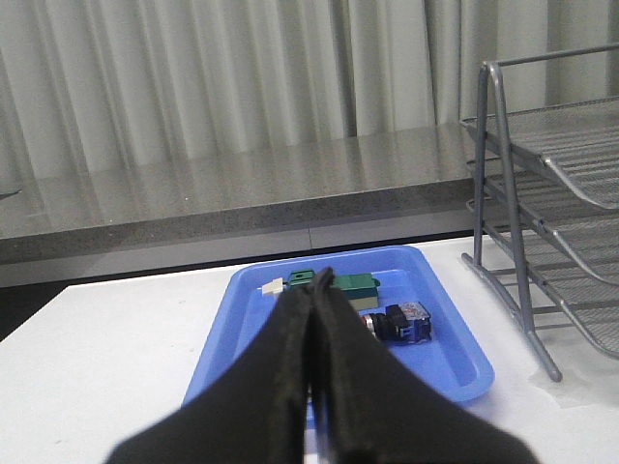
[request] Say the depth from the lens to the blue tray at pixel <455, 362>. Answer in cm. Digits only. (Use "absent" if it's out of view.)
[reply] 43.4
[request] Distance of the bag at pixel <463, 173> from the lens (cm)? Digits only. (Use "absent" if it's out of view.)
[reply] absent
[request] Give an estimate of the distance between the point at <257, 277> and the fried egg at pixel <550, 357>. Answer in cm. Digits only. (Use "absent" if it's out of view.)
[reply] absent
